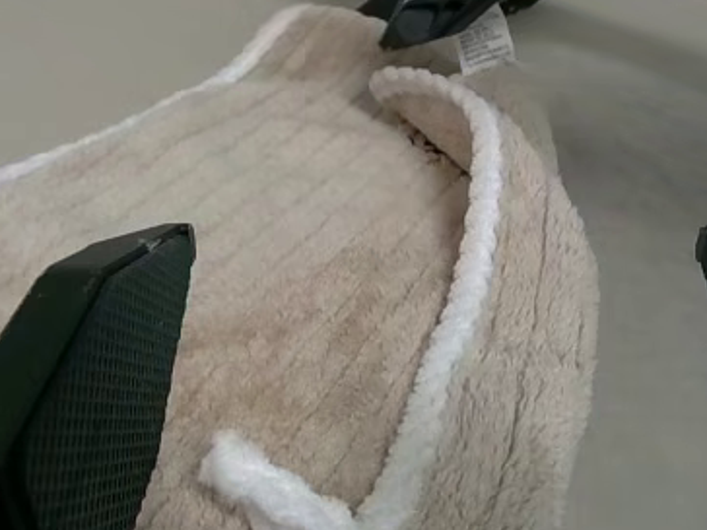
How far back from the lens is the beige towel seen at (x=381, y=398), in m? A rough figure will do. 0.18 m from the camera.
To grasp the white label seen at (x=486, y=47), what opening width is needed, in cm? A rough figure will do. 2 cm wide.
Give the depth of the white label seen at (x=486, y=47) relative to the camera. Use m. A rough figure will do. Roughly 0.33 m from the viewpoint.
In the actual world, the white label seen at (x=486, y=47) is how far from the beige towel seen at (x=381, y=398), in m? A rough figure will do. About 0.19 m apart.
